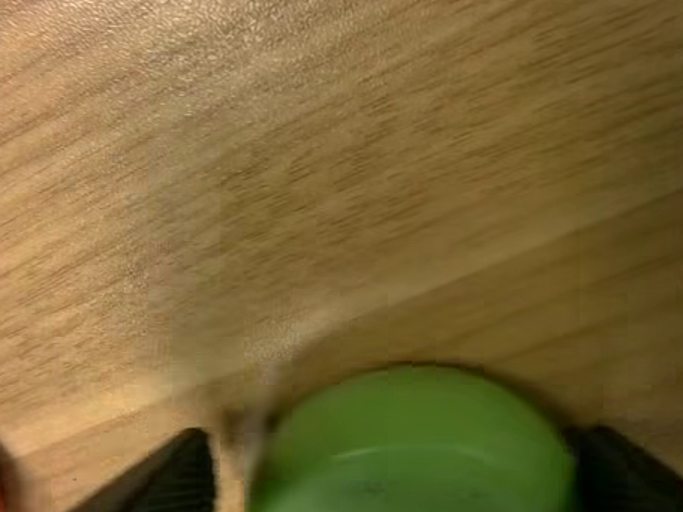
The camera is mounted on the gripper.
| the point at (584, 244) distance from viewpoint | 8.1 centimetres |
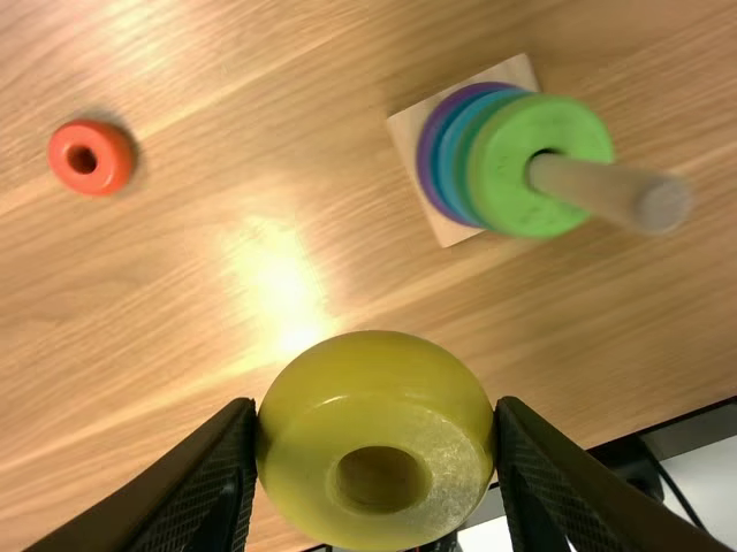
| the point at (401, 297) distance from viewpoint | 30.6 centimetres |
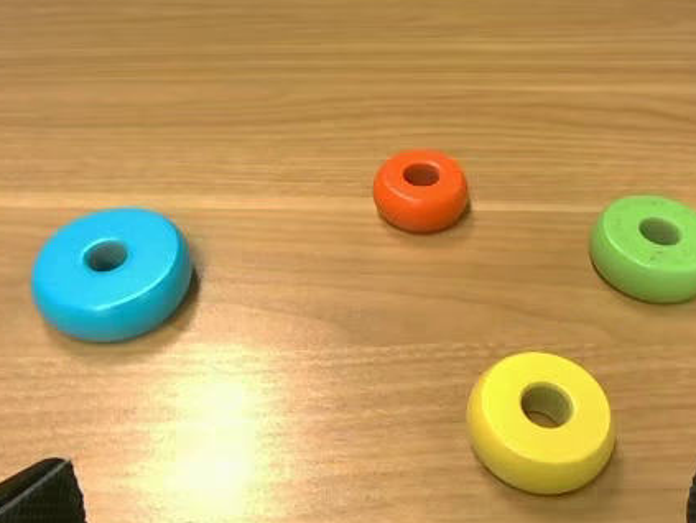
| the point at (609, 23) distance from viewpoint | 43.6 centimetres |
